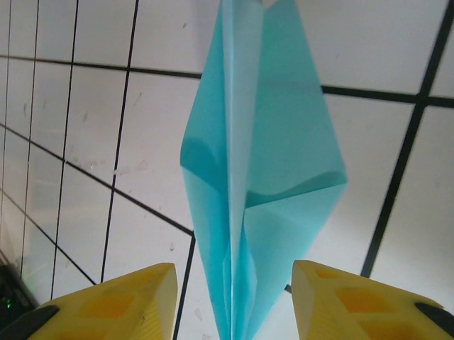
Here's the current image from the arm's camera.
how much further forward from fingertips to the paper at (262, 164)

Around 66 millimetres

What's the horizontal offset of the paper from the tool tip in this view?

Right by 17 millimetres

Q: Based on the wrist camera image, which vertical direction must the end effector shift to point directly at the paper?

Up

